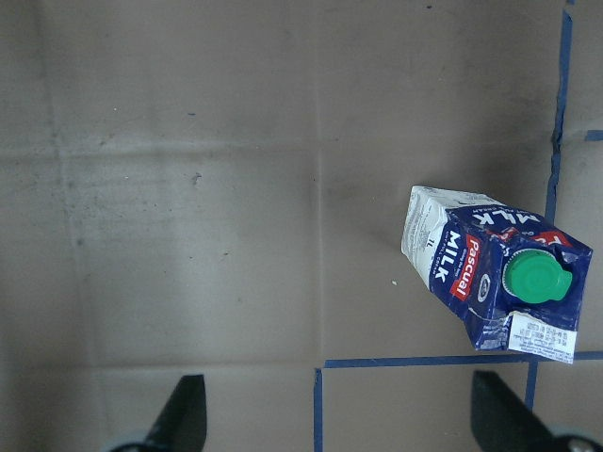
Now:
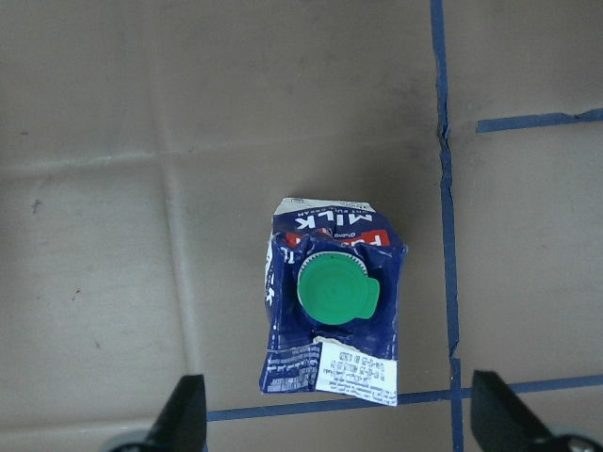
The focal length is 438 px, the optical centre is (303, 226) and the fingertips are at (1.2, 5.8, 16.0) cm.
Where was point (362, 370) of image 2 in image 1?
[547, 337]
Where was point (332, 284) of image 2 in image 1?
[536, 274]
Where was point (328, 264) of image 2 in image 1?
[535, 258]
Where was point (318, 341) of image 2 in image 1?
[512, 314]
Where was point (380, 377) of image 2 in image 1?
[562, 343]
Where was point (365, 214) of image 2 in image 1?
[529, 214]
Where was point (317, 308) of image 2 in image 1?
[524, 290]
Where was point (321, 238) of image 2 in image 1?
[526, 238]
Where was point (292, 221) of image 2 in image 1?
[469, 216]
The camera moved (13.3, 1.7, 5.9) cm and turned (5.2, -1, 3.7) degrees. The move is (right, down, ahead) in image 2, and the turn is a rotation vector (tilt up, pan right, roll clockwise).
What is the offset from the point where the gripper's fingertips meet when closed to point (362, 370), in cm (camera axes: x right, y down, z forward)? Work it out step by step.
In image 1: (547, 337)
Lens distortion: small
With the camera's turn undone = (547, 337) rotated by (-5.2, 1, -3.7) degrees = (572, 365)
Disparity in x = 572 - 362 = 210 px
Pixels from centre = 572 - 303 = 269 px
Depth = (focal length * move right - pixels from centre * move ahead) / disparity = (438 * 13.3 - 269 * 5.9) / 210 = (5825.4 - 1587.1) / 210 = 4238.3 / 210 = 20.2 cm
Right of the camera = (x - centre x) * depth / focal length = (362 - 303) * 20.2 / 438 = 2.7 cm
Down from the camera = (y - centre y) * depth / focal length = (370 - 226) * 20.2 / 438 = 6.6 cm
From the fingertips = (right, down, depth) - fingertips = (2.7, 6.6, 20.2) - (1.2, 5.8, 16.0) = (1.5, 0.8, 4.2) cm
Between the fingers? no
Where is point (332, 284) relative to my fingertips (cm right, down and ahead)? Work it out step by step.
In image 1: (536, 274)
Lens distortion: small
With the camera's turn undone = (536, 274) rotated by (-5.2, 1, -3.7) degrees = (553, 300)
Disparity in x = 553 - 332 = 221 px
Pixels from centre = 553 - 303 = 250 px
Depth = (focal length * move right - pixels from centre * move ahead) / disparity = (438 * 13.3 - 250 * 5.9) / 221 = (5825.4 - 1475) / 221 = 4350.4 / 221 = 19.7 cm
Right of the camera = (x - centre x) * depth / focal length = (332 - 303) * 19.7 / 438 = 1.3 cm
Down from the camera = (y - centre y) * depth / focal length = (284 - 226) * 19.7 / 438 = 2.6 cm
From the fingertips = (right, down, depth) - fingertips = (1.3, 2.6, 19.7) - (1.2, 5.8, 16.0) = (0.1, -3.2, 3.7) cm
Between the fingers? no
